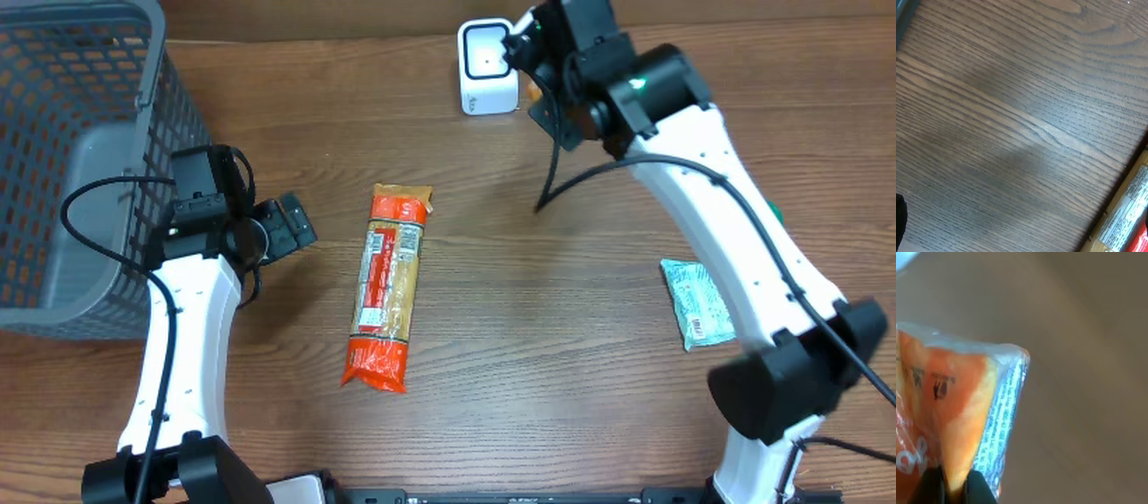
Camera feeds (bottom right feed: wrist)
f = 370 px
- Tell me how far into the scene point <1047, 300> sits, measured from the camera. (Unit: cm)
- Around 43.3 centimeters.
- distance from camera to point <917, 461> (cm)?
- Around 10.4 centimeters.
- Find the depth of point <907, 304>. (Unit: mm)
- Around 336 millimeters.
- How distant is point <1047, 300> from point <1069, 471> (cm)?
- Around 19.9 centimeters.
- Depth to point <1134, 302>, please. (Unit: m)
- Around 0.422 meters.
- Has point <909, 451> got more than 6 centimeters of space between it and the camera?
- Yes.
